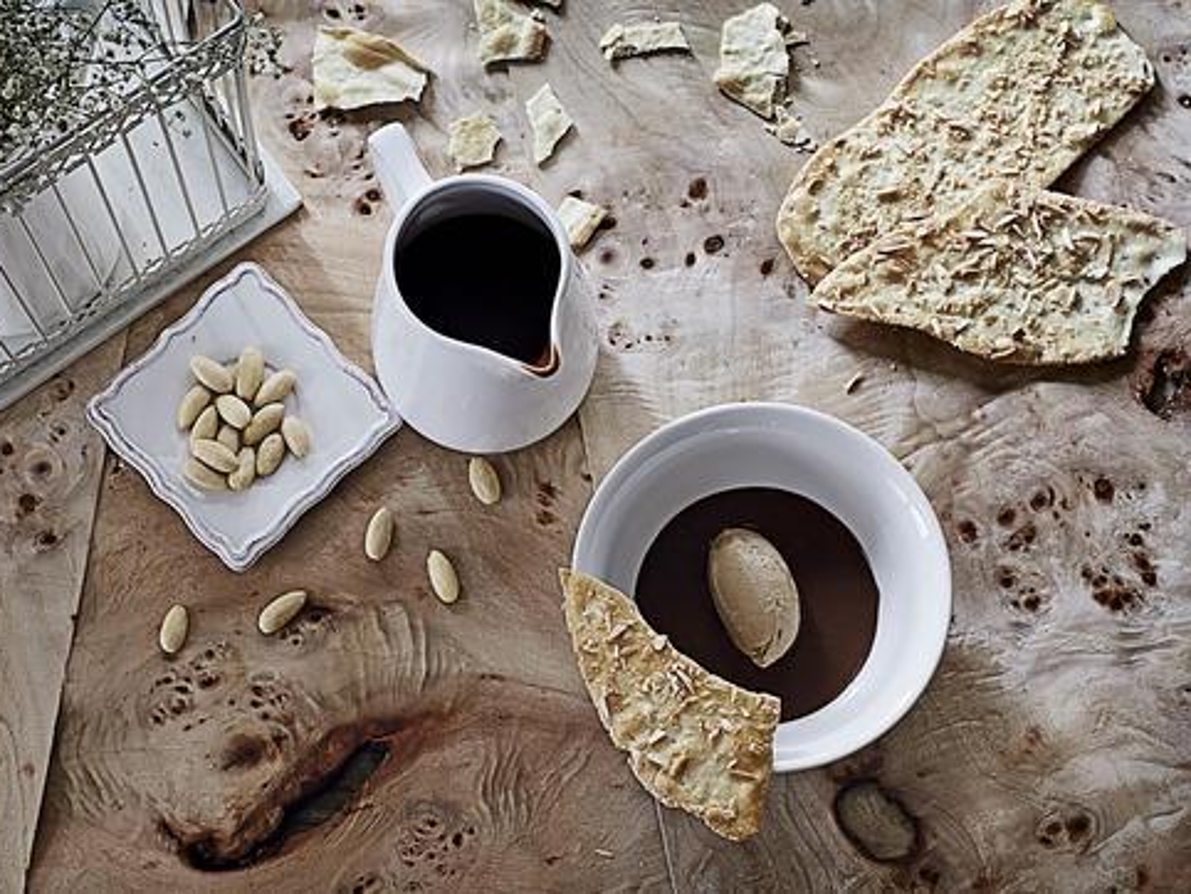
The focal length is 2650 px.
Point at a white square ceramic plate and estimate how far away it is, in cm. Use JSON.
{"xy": [315, 401], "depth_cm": 106.7}
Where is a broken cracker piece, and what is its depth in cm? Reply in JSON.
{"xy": [1011, 275], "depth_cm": 105.8}
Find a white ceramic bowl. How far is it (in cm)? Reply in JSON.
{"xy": [821, 482], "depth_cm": 102.8}
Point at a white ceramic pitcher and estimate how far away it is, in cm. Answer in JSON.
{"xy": [465, 369], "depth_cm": 98.0}
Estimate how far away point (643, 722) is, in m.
0.992
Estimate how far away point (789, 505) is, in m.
1.041
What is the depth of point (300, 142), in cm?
109.7
